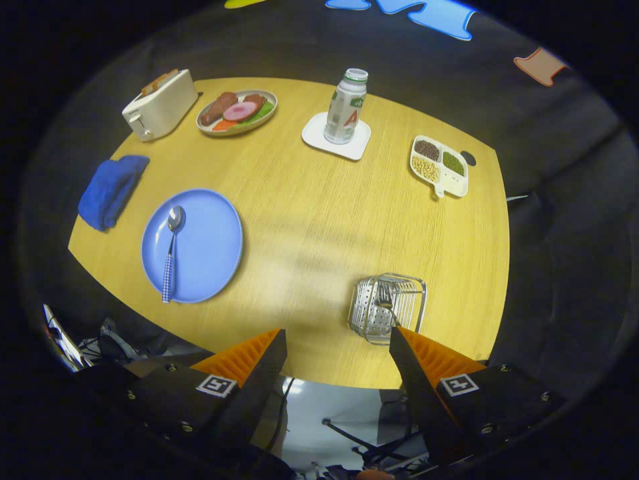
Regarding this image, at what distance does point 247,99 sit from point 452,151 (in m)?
0.554

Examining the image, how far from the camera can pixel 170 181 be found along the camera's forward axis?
0.381 meters

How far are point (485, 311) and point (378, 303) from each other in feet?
0.842

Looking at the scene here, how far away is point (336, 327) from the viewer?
0.321 m

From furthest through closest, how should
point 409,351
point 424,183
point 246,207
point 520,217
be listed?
1. point 520,217
2. point 424,183
3. point 246,207
4. point 409,351

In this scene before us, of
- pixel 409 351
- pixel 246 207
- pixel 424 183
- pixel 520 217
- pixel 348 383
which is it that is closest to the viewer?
pixel 409 351

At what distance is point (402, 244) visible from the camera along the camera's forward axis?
37.0 centimetres

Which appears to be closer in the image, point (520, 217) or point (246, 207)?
point (246, 207)

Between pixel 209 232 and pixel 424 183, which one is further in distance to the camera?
pixel 424 183

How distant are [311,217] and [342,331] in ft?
0.736

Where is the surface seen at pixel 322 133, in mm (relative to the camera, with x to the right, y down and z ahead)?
(1, -273, 434)

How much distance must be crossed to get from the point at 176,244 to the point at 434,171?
54.6 cm

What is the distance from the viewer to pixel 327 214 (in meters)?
0.379

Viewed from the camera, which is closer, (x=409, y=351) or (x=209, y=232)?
(x=409, y=351)

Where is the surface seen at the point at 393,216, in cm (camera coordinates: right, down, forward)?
(13.5, -5.1, 38.6)

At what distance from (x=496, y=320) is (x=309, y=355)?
16.03 inches

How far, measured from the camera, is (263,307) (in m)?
0.326

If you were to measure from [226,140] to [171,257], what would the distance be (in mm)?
314

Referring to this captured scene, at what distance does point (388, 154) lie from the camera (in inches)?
16.96

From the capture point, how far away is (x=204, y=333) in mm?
304

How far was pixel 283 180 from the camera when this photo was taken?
0.395 metres

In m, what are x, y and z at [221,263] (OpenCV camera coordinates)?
(-0.162, 0.041, 0.332)

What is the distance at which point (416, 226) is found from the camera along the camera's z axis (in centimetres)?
38.2
